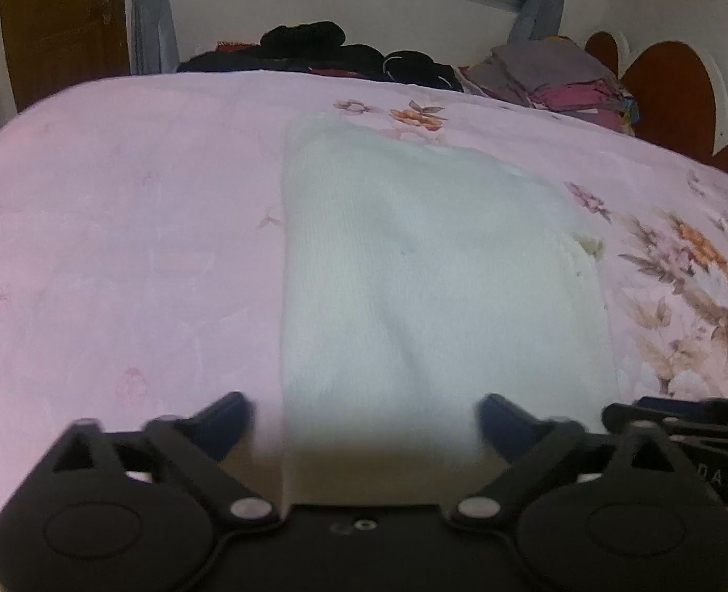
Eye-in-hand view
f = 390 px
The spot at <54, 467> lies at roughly 6.2 cm from the camera.
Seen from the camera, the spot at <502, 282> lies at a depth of 19.2 cm.
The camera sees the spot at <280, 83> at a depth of 45.0 cm.
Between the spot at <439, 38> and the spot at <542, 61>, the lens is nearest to the spot at <542, 61>.
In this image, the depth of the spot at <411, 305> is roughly 17.5 cm.
